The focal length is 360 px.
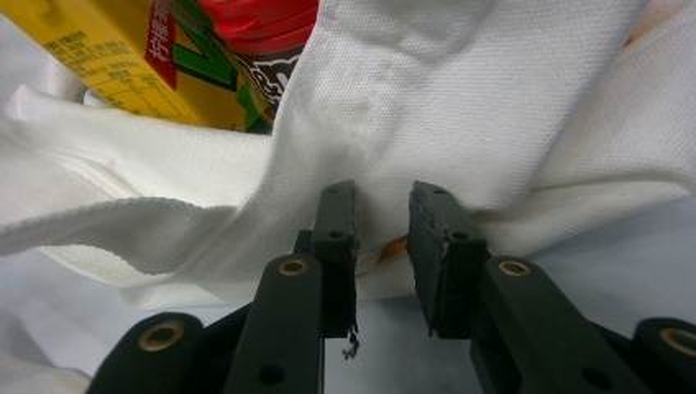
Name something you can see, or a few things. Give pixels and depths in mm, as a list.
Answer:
- yellow juice box (105,56): 112 mm
- white tote bag (493,99): 83 mm
- red-lidded can (263,25): 95 mm

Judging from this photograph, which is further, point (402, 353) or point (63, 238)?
point (402, 353)

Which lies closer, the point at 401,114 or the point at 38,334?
the point at 401,114

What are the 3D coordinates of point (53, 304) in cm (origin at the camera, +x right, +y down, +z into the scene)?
(-13.8, 5.1, 16.7)

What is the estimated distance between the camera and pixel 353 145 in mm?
107

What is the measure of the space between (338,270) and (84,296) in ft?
0.502

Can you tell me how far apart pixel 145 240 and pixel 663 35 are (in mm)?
123

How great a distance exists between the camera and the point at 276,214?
9.3 centimetres

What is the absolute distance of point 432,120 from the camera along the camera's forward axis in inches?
3.74

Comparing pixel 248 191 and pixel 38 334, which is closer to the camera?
pixel 248 191

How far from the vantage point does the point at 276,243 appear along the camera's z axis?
0.309ft

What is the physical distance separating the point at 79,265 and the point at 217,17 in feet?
0.266

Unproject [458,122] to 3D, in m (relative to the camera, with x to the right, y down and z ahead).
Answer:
(0.028, -0.019, 0.090)

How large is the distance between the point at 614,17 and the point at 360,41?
0.179ft

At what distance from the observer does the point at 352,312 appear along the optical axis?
7.7 cm

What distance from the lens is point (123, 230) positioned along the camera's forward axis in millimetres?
72

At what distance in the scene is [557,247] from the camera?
109mm

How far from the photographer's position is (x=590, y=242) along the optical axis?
0.349ft
